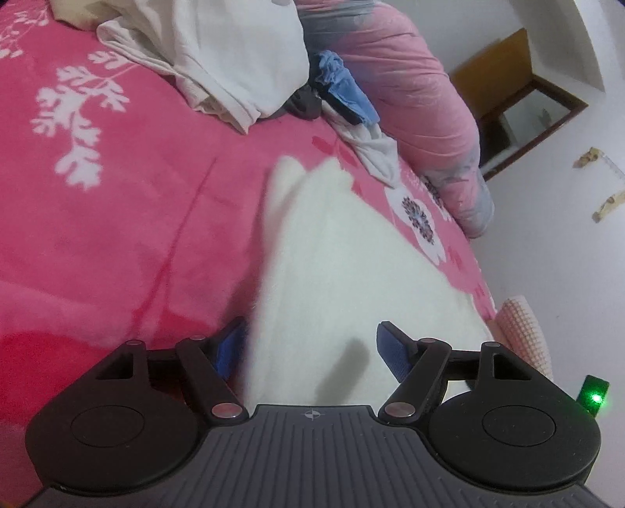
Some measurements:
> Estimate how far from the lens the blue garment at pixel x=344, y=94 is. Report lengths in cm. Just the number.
49.5
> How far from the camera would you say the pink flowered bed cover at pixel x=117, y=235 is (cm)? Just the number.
11.6
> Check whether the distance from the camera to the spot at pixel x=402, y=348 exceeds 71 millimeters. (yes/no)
Yes.
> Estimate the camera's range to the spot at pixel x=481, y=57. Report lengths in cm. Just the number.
164.9
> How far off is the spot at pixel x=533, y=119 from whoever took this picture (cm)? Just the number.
205.5
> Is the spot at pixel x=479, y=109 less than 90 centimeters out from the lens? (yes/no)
No.
